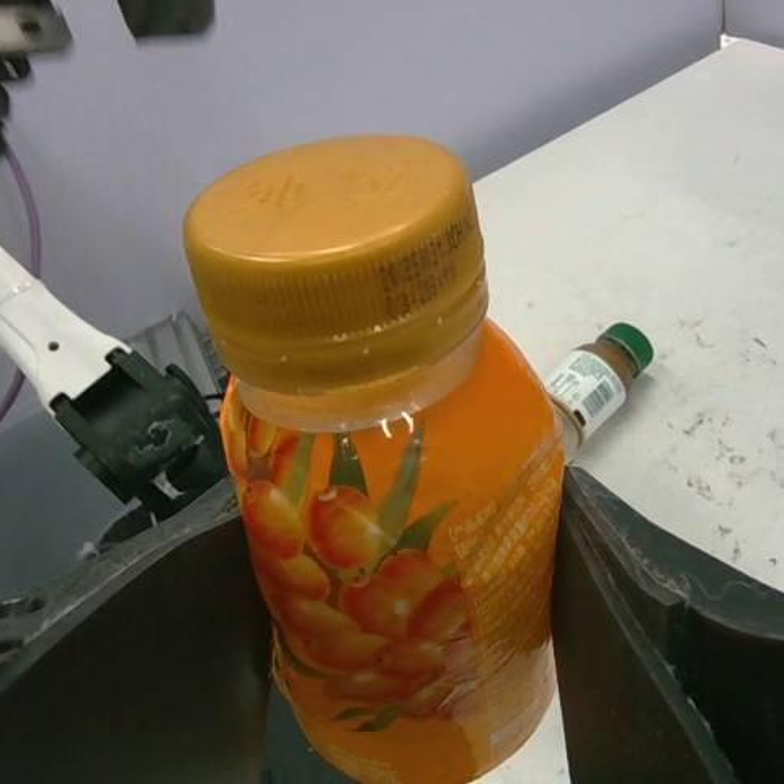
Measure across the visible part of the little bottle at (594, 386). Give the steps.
Real span ≈ 5.0 cm
Edge pixels: (566, 359), (618, 408)
Span in pixels = √((618 − 566)² + (408 − 359)²) = 71 px
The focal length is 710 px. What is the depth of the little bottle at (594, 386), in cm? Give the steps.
Distance = focal length × real span / span in pixels = 710 × 5.0 / 71 = 50.0 cm
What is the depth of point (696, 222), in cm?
64.7
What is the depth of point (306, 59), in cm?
69.1
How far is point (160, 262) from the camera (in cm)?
74.2
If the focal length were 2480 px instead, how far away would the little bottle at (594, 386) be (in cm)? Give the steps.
Distance = focal length × real span / span in pixels = 2480 × 5.0 / 71 = 174.6 cm
